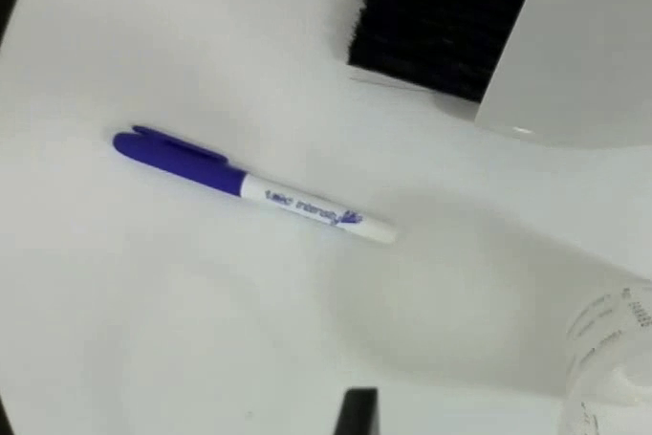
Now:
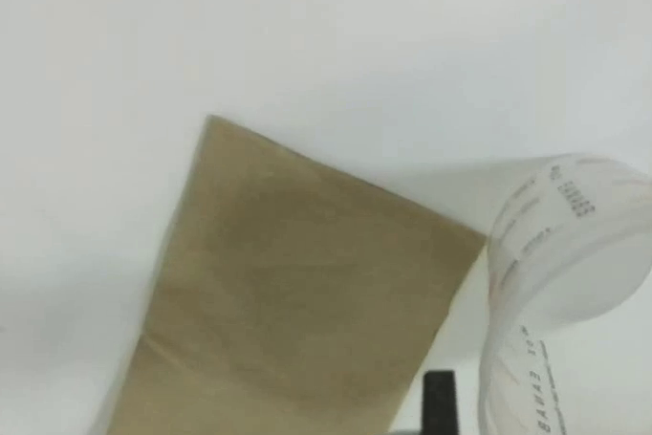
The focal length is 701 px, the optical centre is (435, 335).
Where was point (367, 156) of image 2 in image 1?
out of view
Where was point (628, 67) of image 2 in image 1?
out of view
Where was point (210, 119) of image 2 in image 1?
out of view
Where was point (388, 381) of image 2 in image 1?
out of view
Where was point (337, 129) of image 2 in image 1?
out of view
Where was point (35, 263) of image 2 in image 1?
out of view
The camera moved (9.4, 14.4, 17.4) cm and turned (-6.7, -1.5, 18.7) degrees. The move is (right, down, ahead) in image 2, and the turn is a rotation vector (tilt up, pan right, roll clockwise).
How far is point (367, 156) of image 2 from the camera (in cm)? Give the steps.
Match in image 1: out of view, so can't triangulate
Depth: about 24.6 cm
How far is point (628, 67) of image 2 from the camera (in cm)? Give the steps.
Match in image 1: out of view, so can't triangulate
Depth: about 23.6 cm
